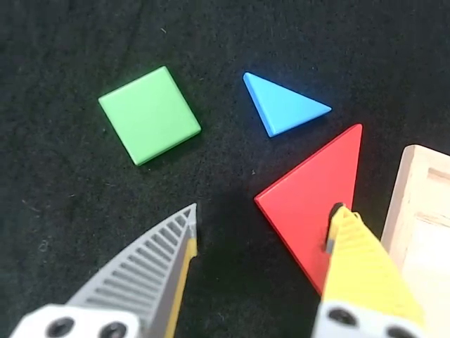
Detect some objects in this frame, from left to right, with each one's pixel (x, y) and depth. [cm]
green square block: [150, 115]; 14.9 cm
blue triangle block: [280, 109]; 15.8 cm
red triangle block: [298, 205]; 15.4 cm
wooden tray: [416, 234]; 16.5 cm

